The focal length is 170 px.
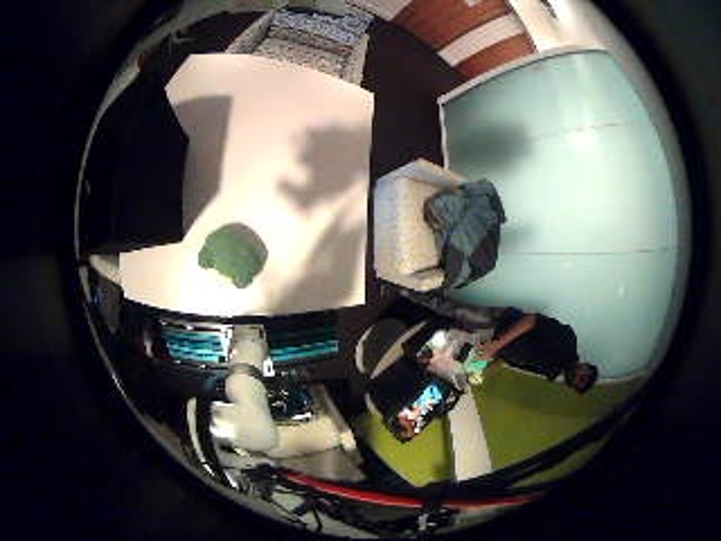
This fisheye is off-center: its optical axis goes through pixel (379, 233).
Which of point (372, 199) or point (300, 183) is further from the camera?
point (372, 199)

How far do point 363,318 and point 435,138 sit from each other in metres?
2.324

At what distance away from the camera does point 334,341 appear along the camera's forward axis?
0.495 meters

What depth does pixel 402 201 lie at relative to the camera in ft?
3.479

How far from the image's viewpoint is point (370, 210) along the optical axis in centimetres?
144.6

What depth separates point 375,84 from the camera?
61.03 inches

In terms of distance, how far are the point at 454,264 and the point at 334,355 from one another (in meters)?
0.899

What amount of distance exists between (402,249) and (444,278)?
1.132ft

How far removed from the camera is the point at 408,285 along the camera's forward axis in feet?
3.304

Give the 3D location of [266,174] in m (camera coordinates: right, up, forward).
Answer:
(-0.298, 0.145, 0.372)

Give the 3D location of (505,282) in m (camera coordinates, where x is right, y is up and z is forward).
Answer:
(1.267, -0.533, 1.455)

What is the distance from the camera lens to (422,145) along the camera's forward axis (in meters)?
1.903

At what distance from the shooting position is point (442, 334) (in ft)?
2.991

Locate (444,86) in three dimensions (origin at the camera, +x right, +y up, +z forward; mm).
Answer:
(1178, 2713, 2444)

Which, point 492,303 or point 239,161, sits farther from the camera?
point 492,303

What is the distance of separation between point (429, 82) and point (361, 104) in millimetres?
2711

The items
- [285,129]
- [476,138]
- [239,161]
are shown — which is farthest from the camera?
[476,138]

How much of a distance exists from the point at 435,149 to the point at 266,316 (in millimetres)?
2369

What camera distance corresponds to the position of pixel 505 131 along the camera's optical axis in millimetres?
1422

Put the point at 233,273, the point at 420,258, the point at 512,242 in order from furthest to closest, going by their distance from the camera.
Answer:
the point at 512,242, the point at 420,258, the point at 233,273

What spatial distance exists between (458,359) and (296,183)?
3.550 feet

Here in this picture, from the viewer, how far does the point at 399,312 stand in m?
1.601

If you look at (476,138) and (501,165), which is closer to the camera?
(501,165)
